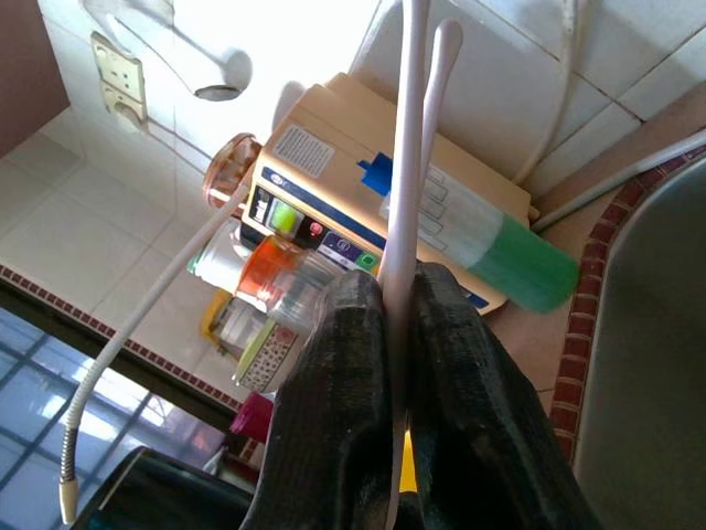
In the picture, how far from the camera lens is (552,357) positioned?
1.138ft

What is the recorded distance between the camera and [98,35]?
0.632 meters

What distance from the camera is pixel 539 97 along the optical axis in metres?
0.436

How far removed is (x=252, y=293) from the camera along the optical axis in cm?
47.1

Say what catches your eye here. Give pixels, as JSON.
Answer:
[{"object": "thin white stick", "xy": [410, 144]}]

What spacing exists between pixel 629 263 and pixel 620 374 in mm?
97

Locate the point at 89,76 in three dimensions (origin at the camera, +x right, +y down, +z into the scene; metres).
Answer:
(-0.445, -0.309, 0.739)

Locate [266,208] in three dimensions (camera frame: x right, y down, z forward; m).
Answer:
(-0.093, -0.055, 0.470)

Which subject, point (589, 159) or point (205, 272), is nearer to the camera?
point (589, 159)

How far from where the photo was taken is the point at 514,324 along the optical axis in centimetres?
41.9

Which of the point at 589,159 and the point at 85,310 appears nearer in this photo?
the point at 589,159

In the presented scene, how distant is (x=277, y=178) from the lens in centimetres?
41.2

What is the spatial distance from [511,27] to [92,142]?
0.874 meters

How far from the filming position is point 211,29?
550mm

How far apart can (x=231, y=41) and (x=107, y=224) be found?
597 mm

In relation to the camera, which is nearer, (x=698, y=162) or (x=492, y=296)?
(x=698, y=162)

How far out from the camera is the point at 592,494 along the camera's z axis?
277 mm

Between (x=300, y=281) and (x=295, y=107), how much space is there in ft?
0.566
